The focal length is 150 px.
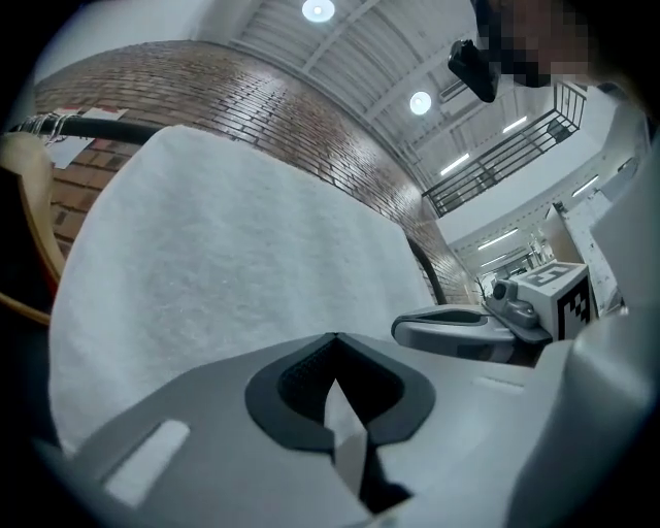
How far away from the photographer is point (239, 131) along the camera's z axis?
1.333ft

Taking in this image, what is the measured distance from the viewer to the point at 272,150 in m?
0.486

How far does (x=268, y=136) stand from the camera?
0.503 metres

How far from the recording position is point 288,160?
52.7cm
